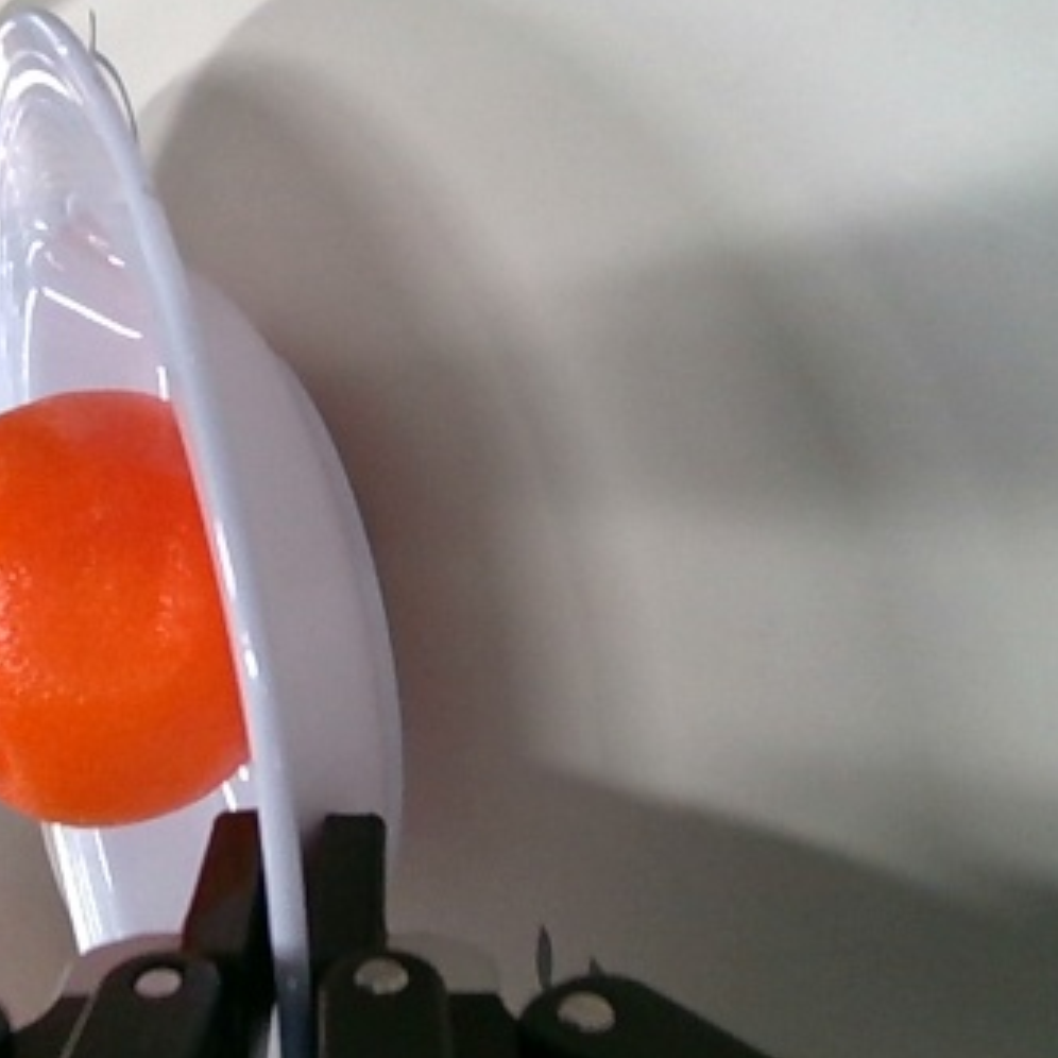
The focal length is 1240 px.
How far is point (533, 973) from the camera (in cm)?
19.4
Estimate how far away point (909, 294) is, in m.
0.12
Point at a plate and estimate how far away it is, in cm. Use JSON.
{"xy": [157, 262], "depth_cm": 14.7}
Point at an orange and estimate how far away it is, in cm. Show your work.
Pixel: (74, 610)
Edge pixels: (26, 406), (118, 823)
Apparent size = √((118 - 26)² + (823 - 406)²) = 427 px
Real size ≈ 6.8 cm
Distance = focal length × real size / apparent size = 1240 × 6.8 / 427 = 19.7 cm
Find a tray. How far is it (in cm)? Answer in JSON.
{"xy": [887, 294], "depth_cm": 12.2}
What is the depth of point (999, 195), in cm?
11.0
